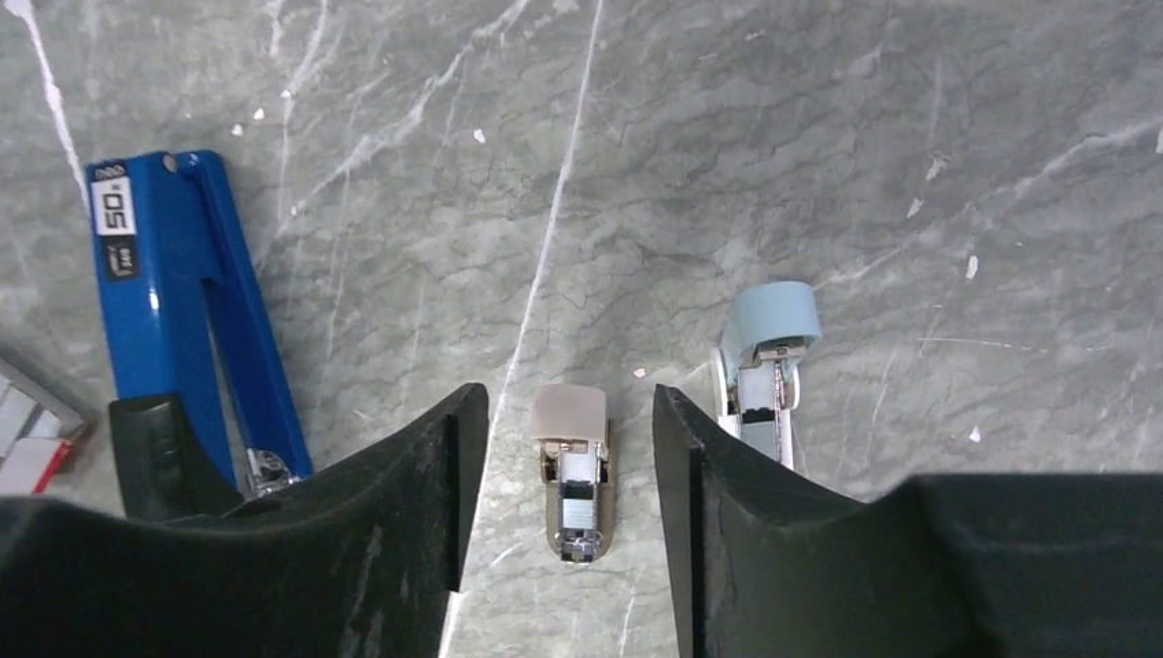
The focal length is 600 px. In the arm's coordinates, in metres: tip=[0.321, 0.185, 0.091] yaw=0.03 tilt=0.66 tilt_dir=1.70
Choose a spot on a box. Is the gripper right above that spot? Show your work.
Box: at (30, 429)
Where the gripper would land: (595, 328)
Offset right in the image ≈ -0.242 m
Offset up in the image ≈ -0.048 m
Image right, in the arm's axes = (cos(yaw), sin(yaw)) = (cos(0.03), sin(0.03)) = (1.000, 0.030)
Image up, in the arm's axes = (-sin(yaw), cos(yaw)) = (-0.030, 1.000)
Move = offset right · image right + offset up · image up = -0.242 · (1.000, 0.030) + (-0.048) · (-0.030, 1.000) = (-0.241, -0.055) m
Target = tip + move = (0.321, 0.185) + (-0.241, -0.055) = (0.080, 0.130) m
Distance to move = √((-0.241)² + (-0.055)²) = 0.247 m
Lined up (within 0.02 m)? 0.247 ≥ 0.02, so no
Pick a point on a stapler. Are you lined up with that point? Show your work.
Stapler: at (192, 294)
Where the gripper would land: (595, 328)
Offset right in the image ≈ -0.144 m
Offset up in the image ≈ 0.016 m
Image right, in the arm's axes = (cos(yaw), sin(yaw)) = (cos(0.03), sin(0.03)) = (1.000, 0.030)
Image up, in the arm's axes = (-sin(yaw), cos(yaw)) = (-0.030, 1.000)
Move = offset right · image right + offset up · image up = -0.144 · (1.000, 0.030) + 0.016 · (-0.030, 1.000) = (-0.144, 0.012) m
Target = tip + move = (0.321, 0.185) + (-0.144, 0.012) = (0.177, 0.197) m
Distance to move = √((-0.144)² + 0.012²) = 0.144 m
Lined up (within 0.02 m)? 0.144 ≥ 0.02, so no
